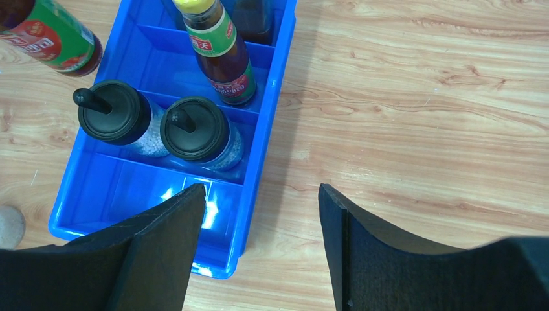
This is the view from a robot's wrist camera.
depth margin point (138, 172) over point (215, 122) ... 112 millimeters
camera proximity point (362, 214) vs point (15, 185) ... point (362, 214)
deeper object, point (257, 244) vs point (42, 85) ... point (42, 85)
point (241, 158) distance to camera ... 357 millimeters
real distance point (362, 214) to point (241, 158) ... 267 millimeters
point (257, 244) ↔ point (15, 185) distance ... 344 millimeters
